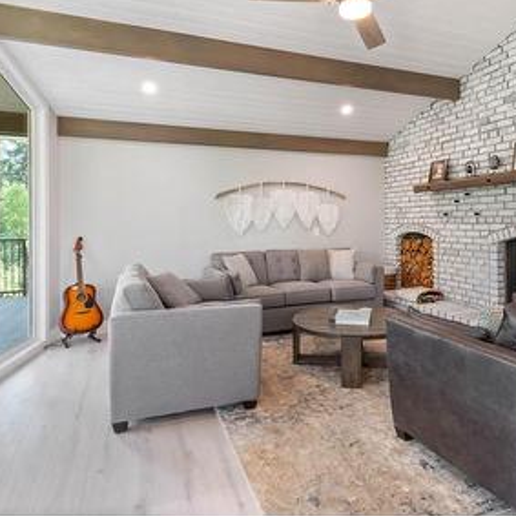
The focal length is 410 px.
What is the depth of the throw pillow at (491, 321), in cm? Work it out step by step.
Edge pixels: (492, 306), (492, 338)
True size ≈ 14.8 cm
Apparent size = 338 - 306 = 32 px
Depth = focal length × true size / apparent size = 410 × 14.8 / 32 = 189.6 cm
